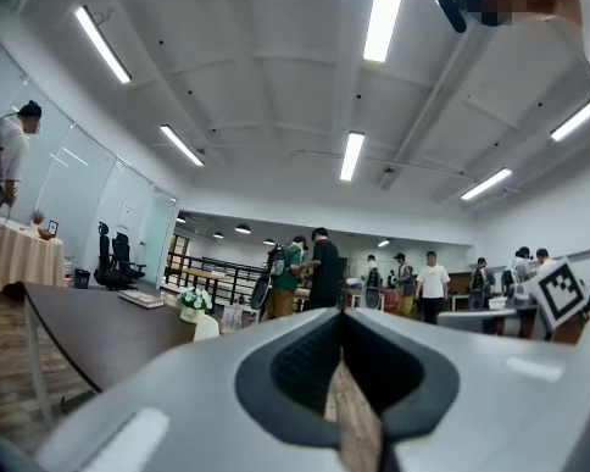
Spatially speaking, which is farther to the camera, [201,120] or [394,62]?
[201,120]

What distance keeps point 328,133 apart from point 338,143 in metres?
0.275

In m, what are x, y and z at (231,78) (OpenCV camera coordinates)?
(-1.182, -2.506, 2.411)

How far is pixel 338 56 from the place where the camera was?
1.615m

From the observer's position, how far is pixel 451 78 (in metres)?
1.239

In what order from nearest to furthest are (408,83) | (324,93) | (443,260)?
(408,83), (324,93), (443,260)

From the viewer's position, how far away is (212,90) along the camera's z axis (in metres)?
2.690

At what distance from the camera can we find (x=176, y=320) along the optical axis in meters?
0.889

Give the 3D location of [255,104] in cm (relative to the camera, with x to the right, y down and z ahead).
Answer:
(-80.0, -229.6, 283.6)

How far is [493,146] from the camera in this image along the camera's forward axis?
1890 millimetres

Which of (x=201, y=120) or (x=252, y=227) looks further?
(x=252, y=227)

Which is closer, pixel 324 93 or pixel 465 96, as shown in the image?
pixel 465 96

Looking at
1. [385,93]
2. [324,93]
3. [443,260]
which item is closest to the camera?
[385,93]

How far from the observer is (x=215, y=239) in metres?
5.347

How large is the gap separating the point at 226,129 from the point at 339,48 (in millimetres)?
2984

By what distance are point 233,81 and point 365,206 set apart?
3.718 m

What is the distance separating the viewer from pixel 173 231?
16.926 feet

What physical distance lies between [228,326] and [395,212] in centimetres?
424.7

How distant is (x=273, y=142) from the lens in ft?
12.342

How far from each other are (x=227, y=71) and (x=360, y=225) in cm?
398.0

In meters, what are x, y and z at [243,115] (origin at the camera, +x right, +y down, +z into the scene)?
(-1.112, -2.324, 3.211)

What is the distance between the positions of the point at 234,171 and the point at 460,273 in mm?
7016

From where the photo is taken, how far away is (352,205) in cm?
415.0
